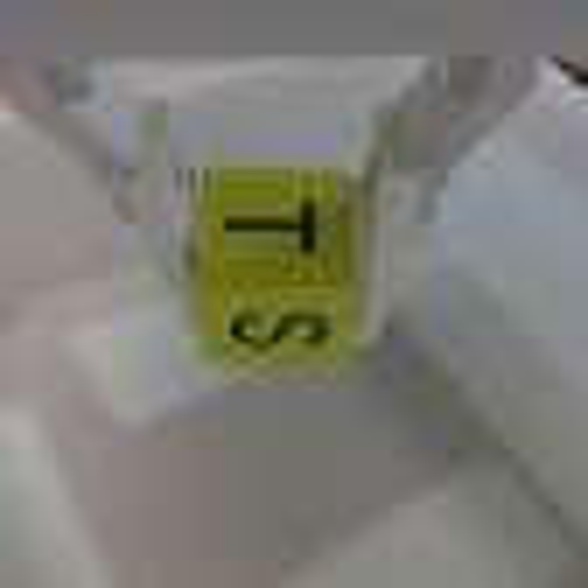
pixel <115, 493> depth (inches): 10.3
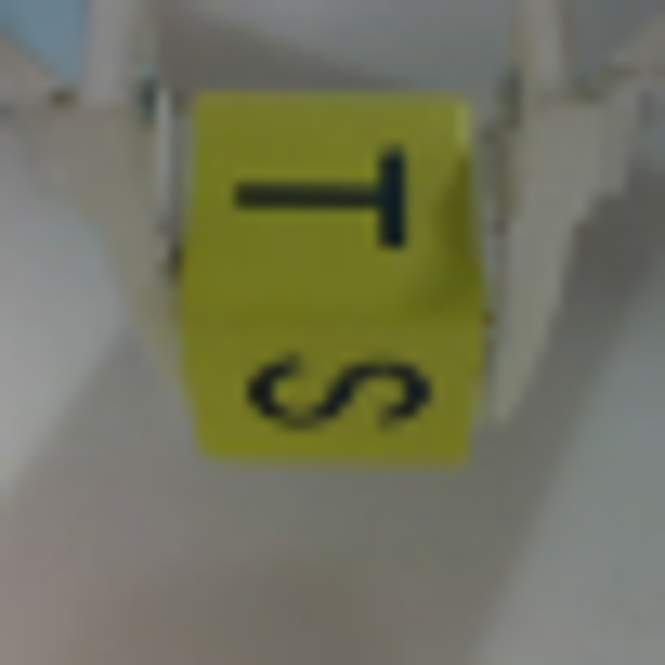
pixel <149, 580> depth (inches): 8.2
